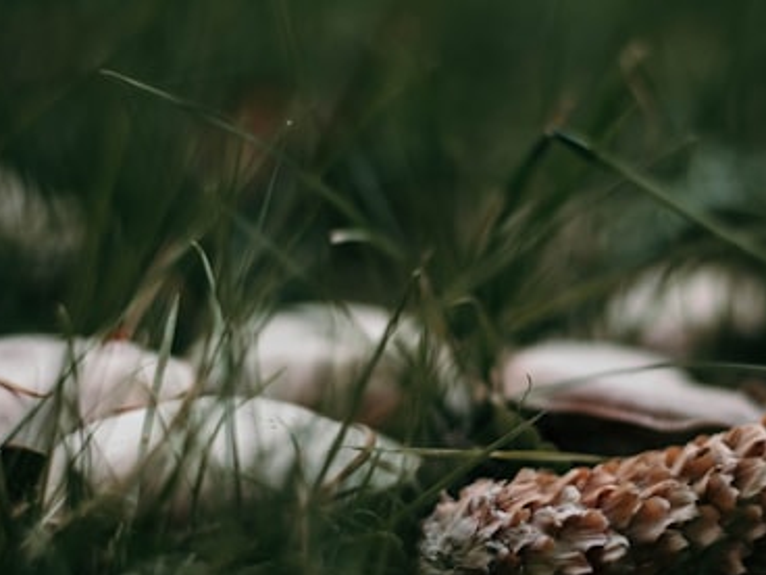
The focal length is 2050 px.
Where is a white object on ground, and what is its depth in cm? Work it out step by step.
Position in the image: (219, 455)
Edges: (48, 467), (411, 455)
Size in the image = √((411 − 48)² + (467 − 455)²) = 363 px
True size ≈ 7.5 cm
Depth = focal length × true size / size in the image = 2050 × 7.5 / 363 = 42.4 cm
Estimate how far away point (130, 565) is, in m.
0.404
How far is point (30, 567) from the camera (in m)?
0.392
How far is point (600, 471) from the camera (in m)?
0.423
